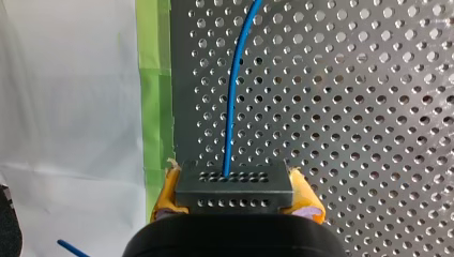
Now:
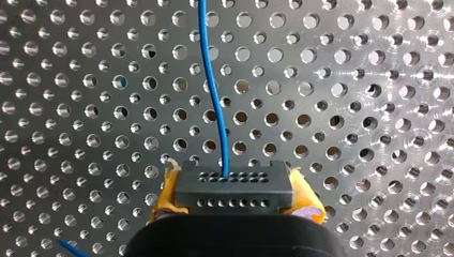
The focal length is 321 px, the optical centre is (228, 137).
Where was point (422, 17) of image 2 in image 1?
out of view
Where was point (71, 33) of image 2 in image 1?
[247, 70]
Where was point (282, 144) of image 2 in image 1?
[385, 134]
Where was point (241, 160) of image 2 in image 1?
[356, 145]
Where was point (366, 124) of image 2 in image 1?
[446, 121]
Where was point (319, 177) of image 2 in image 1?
[411, 155]
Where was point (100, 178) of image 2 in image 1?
[262, 157]
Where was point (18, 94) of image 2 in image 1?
[213, 108]
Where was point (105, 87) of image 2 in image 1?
[267, 102]
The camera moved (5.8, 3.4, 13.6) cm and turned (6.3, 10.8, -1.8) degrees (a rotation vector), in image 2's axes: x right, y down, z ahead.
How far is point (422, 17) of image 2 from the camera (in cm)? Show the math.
Match in image 1: out of view, so can't triangulate
Depth ~ 18.9 cm
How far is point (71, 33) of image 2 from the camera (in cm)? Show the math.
Match in image 1: (247, 70)
Lens distortion: small
Without the rotation = (247, 70) rotated by (-6.3, -10.8, 1.8) degrees = (188, 106)
Parallax in x = 188 - 71 = 117 px
Pixels from centre = 188 - 228 = -40 px
Depth = (focal length * move right - pixels from centre * move ahead) / parallax = (321 * 5.8 - (-40) * 13.6) / 117 = (1861.8 - (-544)) / 117 = 2405.8 / 117 = 20.6 cm
